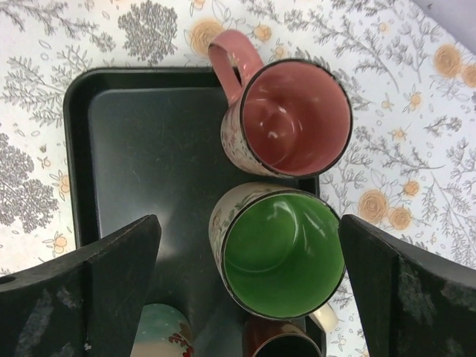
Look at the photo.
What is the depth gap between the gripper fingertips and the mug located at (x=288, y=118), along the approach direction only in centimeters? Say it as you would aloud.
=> nineteen centimetres
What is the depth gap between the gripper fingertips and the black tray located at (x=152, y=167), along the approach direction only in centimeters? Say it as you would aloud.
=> fourteen centimetres
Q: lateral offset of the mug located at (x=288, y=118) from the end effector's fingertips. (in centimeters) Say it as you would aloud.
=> right four centimetres
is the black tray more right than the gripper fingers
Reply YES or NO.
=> NO
